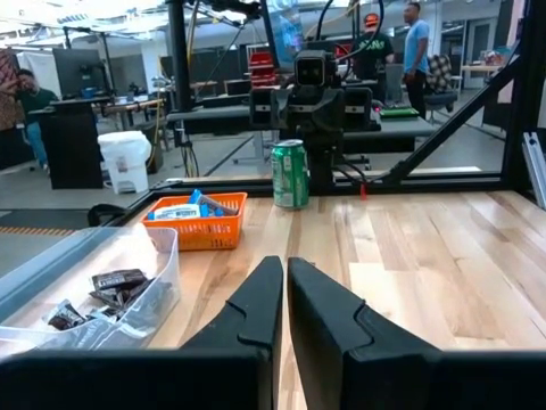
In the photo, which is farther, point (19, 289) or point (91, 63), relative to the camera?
point (91, 63)

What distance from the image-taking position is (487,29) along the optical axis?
146.35 inches

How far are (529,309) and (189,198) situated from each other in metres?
0.459

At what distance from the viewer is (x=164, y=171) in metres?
4.486

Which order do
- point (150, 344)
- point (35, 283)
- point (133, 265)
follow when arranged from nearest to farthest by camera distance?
1. point (150, 344)
2. point (35, 283)
3. point (133, 265)

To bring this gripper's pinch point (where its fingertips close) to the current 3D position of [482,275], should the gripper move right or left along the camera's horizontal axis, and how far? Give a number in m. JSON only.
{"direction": "right", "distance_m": 0.244}

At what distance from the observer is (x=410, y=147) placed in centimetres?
102.7

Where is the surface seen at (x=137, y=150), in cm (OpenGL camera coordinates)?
(-143.1, 56.9, -379.7)

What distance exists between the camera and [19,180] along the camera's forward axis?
4760 millimetres

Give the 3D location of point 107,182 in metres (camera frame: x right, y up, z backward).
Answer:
(-1.981, 0.266, -4.289)

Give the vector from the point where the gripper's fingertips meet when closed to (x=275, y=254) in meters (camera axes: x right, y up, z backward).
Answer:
(0.000, -0.051, -0.422)

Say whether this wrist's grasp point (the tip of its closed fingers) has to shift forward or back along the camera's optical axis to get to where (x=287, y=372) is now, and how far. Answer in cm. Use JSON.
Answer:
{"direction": "forward", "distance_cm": 21.1}

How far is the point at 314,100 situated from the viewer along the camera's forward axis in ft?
1.887

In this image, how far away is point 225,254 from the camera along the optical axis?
54.3 cm

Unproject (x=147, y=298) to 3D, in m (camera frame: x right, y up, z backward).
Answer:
(-0.132, -0.098, -0.377)

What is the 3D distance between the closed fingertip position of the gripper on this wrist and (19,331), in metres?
0.270

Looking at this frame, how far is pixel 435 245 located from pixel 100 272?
1.545 feet

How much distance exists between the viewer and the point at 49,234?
9.791 ft

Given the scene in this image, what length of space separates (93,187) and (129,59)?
1.605 m

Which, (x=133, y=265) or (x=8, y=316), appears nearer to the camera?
(x=8, y=316)

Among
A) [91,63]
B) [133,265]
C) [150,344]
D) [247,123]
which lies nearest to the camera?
[150,344]

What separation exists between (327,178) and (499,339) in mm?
452

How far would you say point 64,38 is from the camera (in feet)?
13.865

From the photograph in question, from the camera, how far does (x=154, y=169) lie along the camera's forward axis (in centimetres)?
446.1

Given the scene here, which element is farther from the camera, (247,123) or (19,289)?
(247,123)

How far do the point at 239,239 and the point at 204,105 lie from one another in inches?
31.66

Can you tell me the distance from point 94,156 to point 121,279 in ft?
13.928
